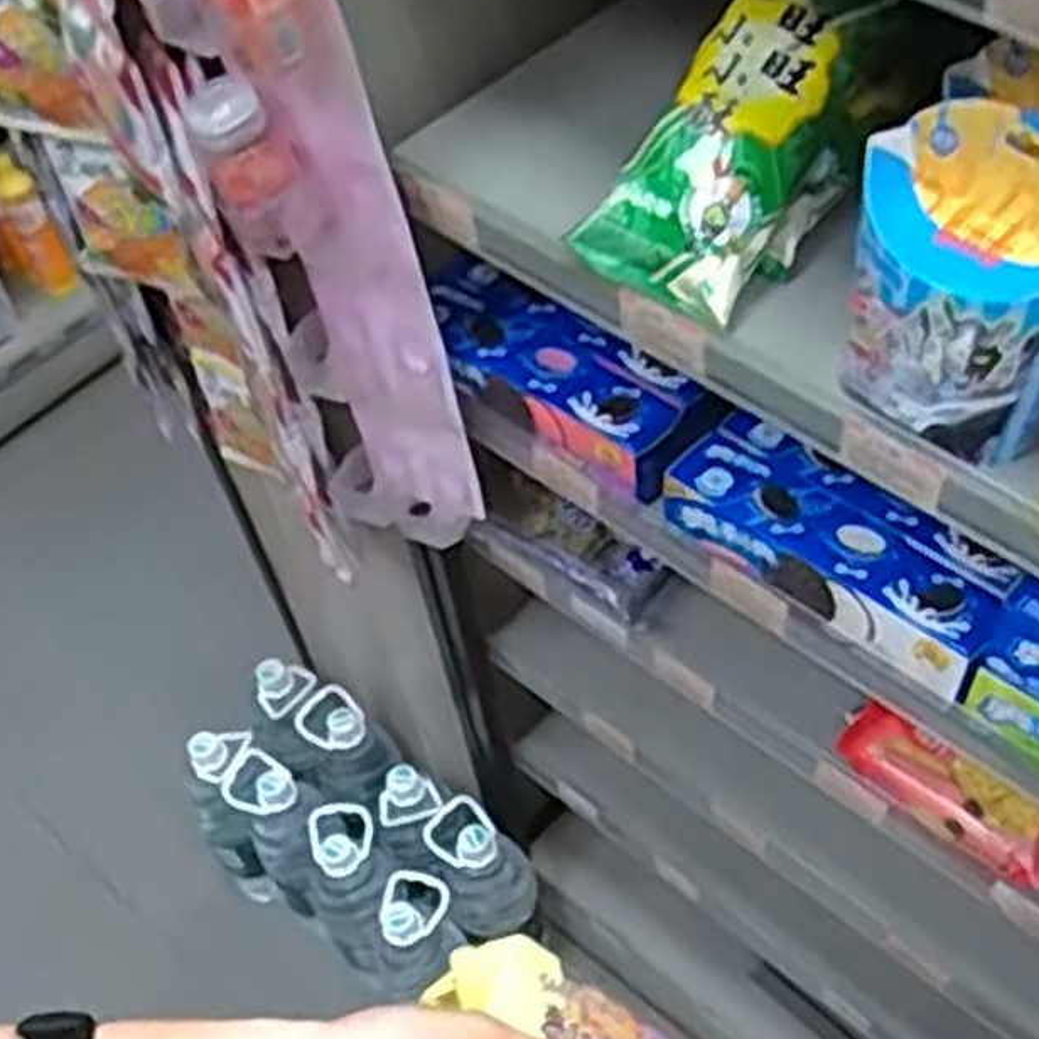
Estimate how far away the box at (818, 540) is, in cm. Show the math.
Endpoints: (687, 449), (988, 638)
Physical span ~ 20.8 cm
Apparent span = sqrt((988 - 687)**2 + (638 - 449)**2) = 355 px
Focal length ~ 1280 px
Depth = focal length * physical span / apparent span = 1280 * 20.8 / 355 = 75.0 cm
